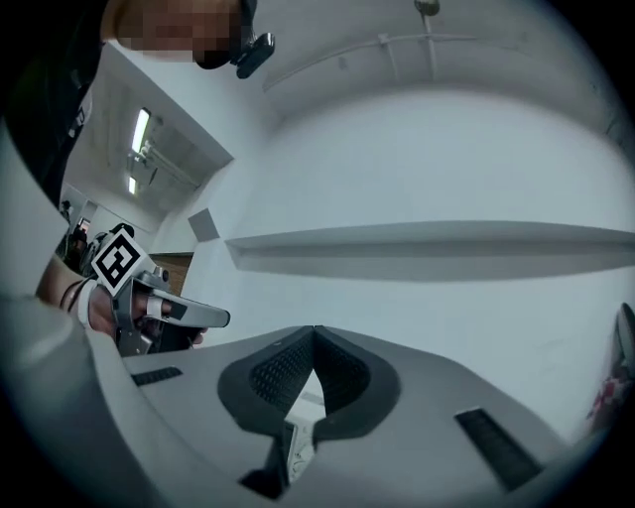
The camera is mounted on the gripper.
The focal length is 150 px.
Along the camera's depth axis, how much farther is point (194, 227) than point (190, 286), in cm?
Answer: 14 centimeters.
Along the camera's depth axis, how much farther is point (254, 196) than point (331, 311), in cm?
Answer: 36 centimeters.
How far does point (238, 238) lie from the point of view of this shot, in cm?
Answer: 85 centimeters.
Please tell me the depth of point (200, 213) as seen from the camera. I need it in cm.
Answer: 88 centimeters.
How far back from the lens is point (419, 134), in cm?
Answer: 56 centimeters.
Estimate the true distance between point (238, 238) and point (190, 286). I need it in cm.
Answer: 53 centimeters.
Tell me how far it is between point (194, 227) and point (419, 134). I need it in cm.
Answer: 161 centimeters.
